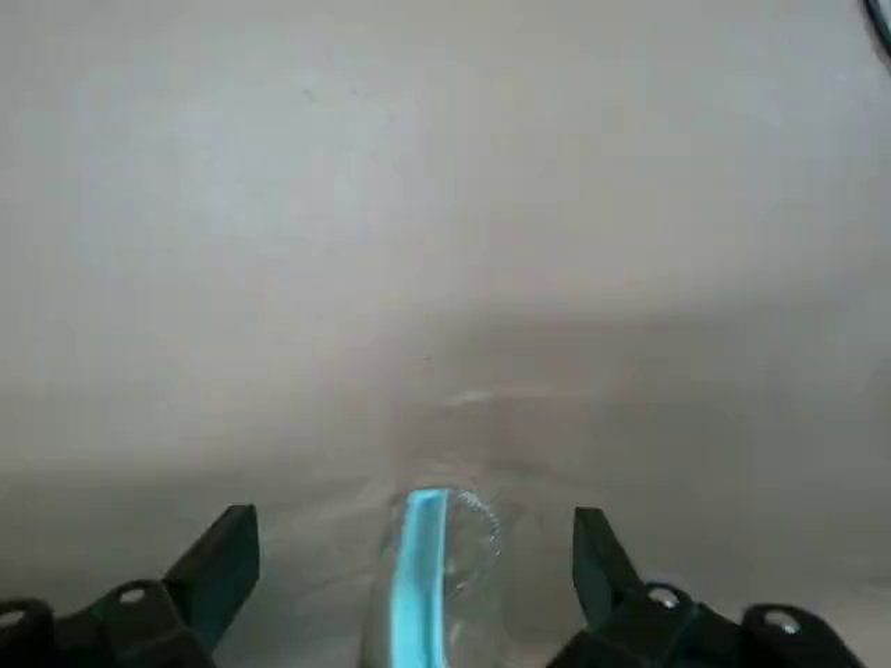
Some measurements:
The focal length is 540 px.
(1) How far above or below the gripper's pointing line is the bottle at pixel (425, 569) in the wrist camera image?
Solution: Down 2.8 inches.
(2) What's the z-distance of the bottle at pixel (425, 569) from the camera?
Solution: 10.1 inches.
